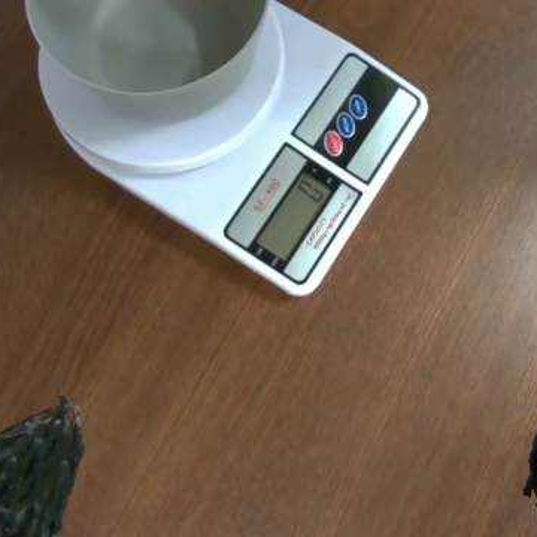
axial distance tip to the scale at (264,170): 21.2 cm
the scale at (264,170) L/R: left
